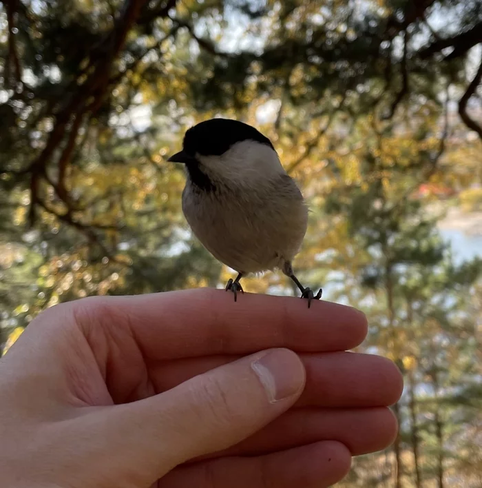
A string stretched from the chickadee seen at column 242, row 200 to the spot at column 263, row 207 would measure 0.7 cm.
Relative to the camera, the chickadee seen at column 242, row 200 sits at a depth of 16.9 cm.
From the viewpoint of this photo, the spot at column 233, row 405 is 13.9 cm away.
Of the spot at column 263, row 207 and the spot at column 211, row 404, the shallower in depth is the spot at column 211, row 404.
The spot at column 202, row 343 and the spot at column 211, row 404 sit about 3.9 cm from each other.
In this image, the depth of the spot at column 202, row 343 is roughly 17.4 cm.
